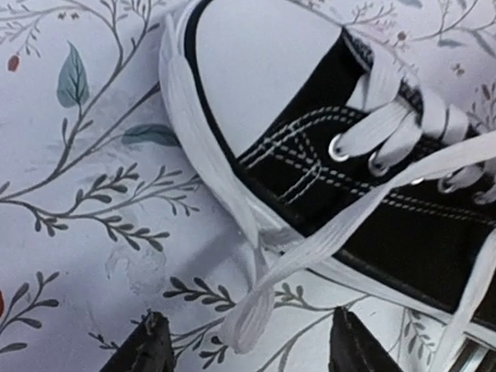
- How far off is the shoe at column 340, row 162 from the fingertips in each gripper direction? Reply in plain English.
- The fingertips need to go 3.1 cm right, 2.2 cm up and 5.2 cm forward.
